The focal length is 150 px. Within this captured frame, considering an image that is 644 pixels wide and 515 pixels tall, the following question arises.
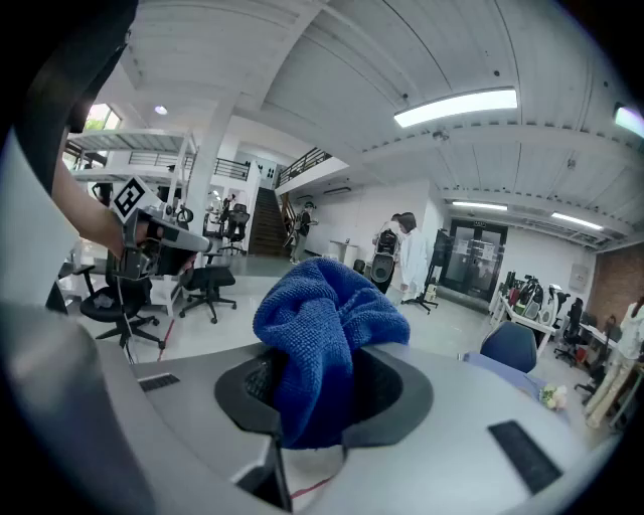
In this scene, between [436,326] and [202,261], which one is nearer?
[202,261]

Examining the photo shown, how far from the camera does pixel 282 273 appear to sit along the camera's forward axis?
9.842ft

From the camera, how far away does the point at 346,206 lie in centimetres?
511.3

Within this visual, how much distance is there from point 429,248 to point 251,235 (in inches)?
189.21

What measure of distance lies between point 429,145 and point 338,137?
1612 mm

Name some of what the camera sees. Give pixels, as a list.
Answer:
- crumpled blue terry cloth (327, 332)

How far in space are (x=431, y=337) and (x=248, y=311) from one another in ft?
9.159

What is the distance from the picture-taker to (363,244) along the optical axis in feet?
14.442

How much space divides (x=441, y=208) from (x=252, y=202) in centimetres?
531.5

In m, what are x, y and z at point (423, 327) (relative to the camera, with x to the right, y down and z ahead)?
(1.730, 1.190, 2.293)

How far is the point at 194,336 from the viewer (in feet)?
3.823

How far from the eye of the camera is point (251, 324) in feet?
5.430

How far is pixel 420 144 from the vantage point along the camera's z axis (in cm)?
184.3

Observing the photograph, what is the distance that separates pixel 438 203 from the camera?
3.408 m

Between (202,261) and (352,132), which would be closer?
(202,261)

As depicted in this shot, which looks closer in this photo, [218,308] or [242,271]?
[218,308]

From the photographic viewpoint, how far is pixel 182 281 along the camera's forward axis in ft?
4.251

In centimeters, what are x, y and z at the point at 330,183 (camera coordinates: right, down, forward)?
(20.4, -268.0, 502.8)
